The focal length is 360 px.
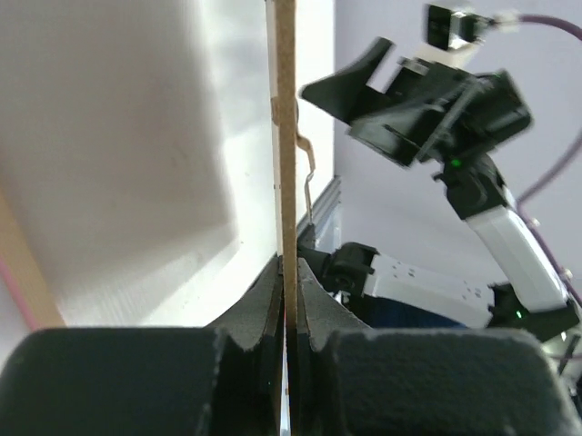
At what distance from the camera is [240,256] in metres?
0.49

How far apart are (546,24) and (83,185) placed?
740 mm

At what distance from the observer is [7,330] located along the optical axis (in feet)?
0.72

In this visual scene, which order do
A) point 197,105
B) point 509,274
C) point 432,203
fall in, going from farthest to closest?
1. point 432,203
2. point 509,274
3. point 197,105

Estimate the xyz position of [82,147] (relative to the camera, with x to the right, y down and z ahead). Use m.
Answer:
(-0.147, -0.052, 0.244)

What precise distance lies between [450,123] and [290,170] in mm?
323

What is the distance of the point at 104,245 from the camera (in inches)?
10.87

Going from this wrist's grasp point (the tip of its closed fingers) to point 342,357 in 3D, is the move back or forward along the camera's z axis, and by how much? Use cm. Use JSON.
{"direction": "back", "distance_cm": 11.7}

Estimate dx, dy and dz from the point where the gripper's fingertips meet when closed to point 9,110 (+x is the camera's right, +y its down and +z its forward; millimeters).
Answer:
(-160, -81, 50)

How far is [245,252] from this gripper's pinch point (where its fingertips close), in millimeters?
356

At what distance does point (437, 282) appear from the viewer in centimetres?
57.5

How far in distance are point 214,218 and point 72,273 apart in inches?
6.87

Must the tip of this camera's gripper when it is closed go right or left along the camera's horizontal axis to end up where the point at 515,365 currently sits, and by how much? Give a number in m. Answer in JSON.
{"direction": "right", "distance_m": 0.021}

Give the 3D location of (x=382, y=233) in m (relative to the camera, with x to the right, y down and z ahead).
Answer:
(0.234, 0.028, 0.956)

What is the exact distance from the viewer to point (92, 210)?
0.26 m

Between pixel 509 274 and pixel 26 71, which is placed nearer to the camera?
pixel 26 71

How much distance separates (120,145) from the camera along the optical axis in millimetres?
272

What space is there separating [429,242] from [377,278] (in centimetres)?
38.8

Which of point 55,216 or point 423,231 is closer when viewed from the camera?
point 55,216

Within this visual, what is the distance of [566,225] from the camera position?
729mm

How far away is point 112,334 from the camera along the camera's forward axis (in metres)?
0.03

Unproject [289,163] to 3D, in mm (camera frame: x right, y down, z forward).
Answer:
(-1, -13, 79)

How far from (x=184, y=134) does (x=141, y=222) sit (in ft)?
0.30

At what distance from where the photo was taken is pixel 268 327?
0.08 m

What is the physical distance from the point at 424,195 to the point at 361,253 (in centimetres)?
33.0

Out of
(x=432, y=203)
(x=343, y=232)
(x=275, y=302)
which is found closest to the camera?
(x=275, y=302)

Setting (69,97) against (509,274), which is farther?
(509,274)
